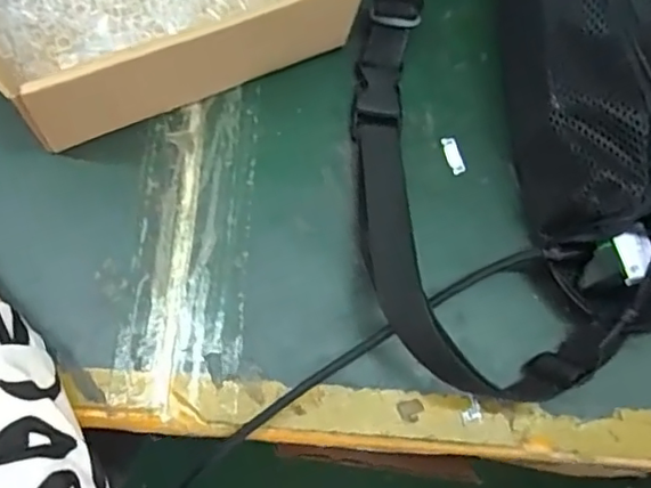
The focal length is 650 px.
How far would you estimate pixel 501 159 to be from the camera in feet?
1.36

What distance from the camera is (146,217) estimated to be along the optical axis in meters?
0.37

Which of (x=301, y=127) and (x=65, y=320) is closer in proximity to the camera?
(x=65, y=320)

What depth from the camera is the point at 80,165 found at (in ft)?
1.22

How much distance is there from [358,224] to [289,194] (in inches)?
1.76

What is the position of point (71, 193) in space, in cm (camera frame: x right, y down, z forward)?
(-14.5, -2.9, 36.6)

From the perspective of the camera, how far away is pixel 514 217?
401 mm

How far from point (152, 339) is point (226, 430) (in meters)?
0.06

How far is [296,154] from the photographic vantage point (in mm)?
395

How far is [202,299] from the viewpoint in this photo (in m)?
0.36

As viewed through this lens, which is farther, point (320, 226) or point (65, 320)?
point (320, 226)

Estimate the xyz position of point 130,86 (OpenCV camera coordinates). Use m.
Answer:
(-0.104, -0.084, 0.342)

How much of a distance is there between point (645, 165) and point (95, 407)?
12.47 inches

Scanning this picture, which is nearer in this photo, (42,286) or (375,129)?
(42,286)

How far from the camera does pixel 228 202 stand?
0.38 meters

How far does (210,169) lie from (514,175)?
186 millimetres

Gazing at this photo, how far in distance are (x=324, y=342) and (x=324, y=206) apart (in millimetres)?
81

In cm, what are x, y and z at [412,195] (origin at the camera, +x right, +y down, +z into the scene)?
(5.2, -2.9, 39.6)

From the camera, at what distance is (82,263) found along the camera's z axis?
356 millimetres

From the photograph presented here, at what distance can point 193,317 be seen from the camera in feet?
1.17

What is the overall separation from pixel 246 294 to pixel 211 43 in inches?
5.38
